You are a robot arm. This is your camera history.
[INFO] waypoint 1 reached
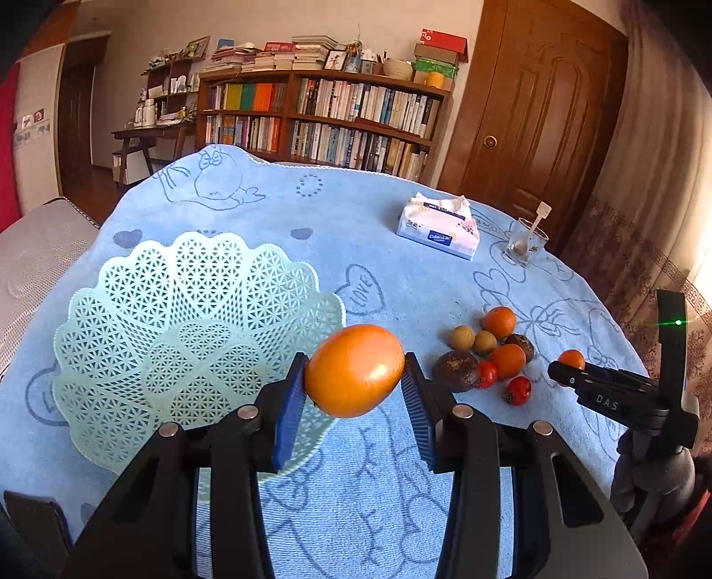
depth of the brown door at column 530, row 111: 967 millimeters
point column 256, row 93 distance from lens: 1317 millimeters
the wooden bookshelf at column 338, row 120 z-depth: 1221 millimeters
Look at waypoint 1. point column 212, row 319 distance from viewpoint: 223 millimeters
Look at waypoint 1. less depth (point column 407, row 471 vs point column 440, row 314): point column 407, row 471
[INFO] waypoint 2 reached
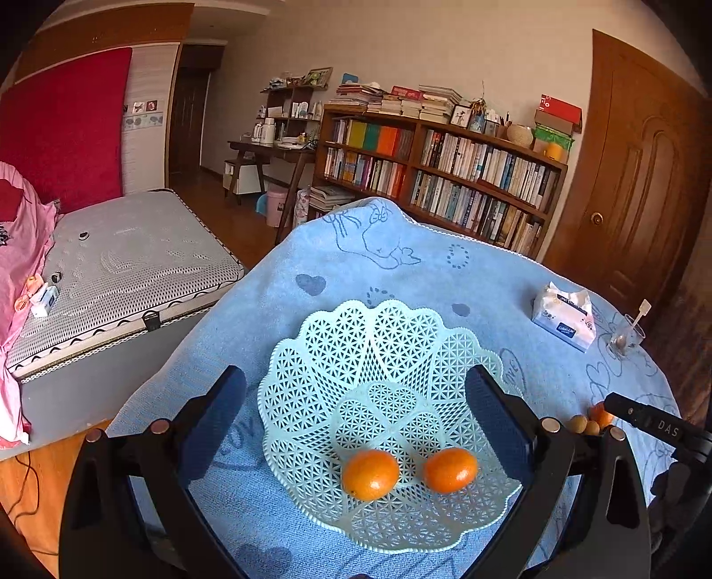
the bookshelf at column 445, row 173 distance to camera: 1319 millimeters
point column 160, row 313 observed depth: 764 millimeters
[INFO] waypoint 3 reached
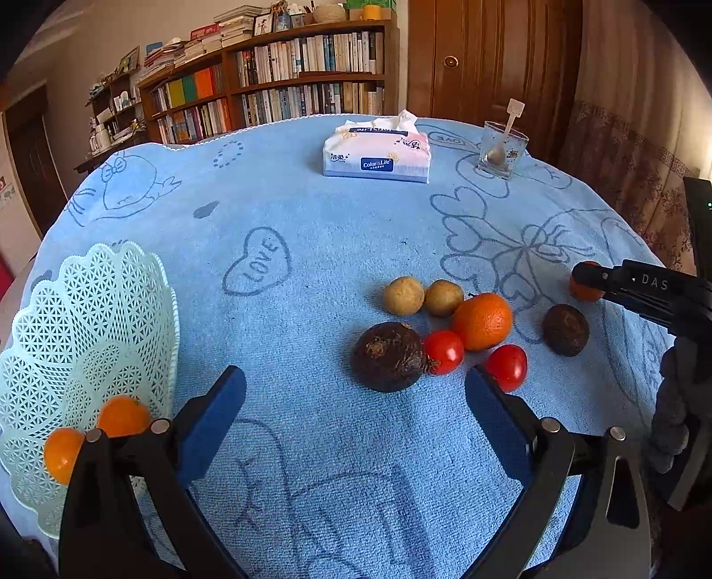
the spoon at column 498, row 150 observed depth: 319 millimeters
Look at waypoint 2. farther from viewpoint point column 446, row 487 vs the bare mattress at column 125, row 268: the bare mattress at column 125, row 268
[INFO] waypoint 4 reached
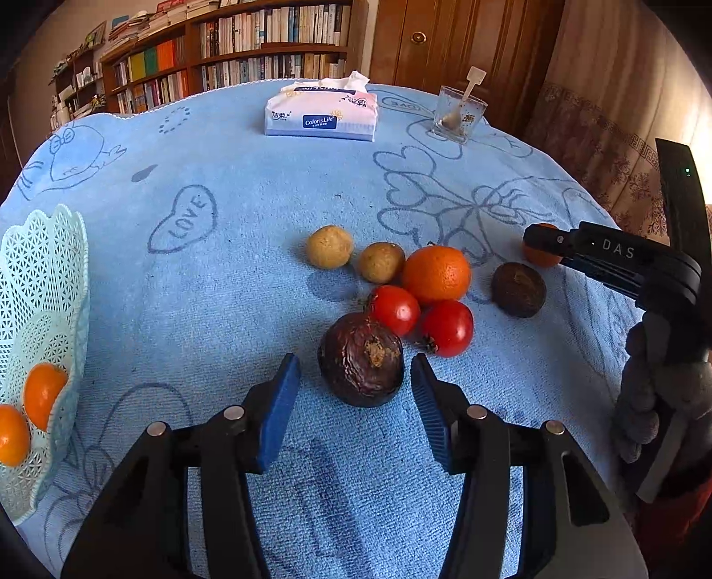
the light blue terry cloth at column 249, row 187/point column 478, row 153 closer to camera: the light blue terry cloth at column 249, row 187
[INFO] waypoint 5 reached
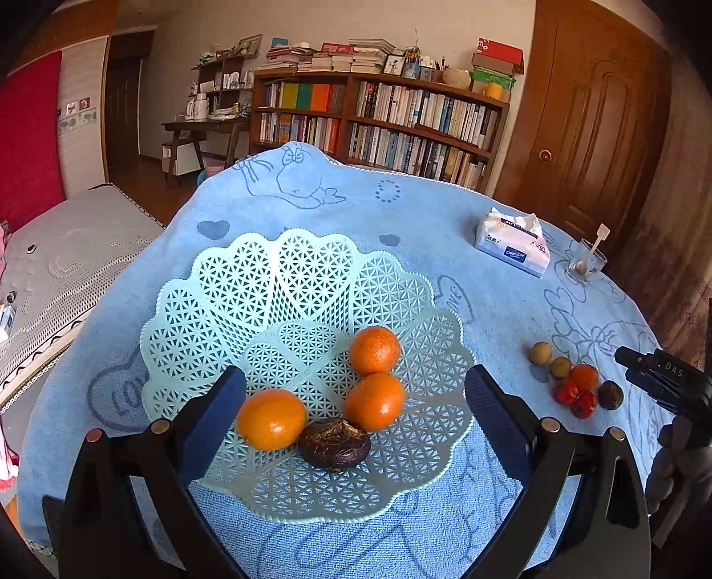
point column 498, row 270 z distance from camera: 368 millimeters
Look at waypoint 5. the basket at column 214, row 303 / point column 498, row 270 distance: 371 millimeters
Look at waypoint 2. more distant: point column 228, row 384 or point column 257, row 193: point column 257, row 193
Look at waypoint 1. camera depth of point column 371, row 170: 1332 millimeters
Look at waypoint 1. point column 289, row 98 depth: 1213 millimeters
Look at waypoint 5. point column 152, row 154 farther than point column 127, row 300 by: 2970 millimeters
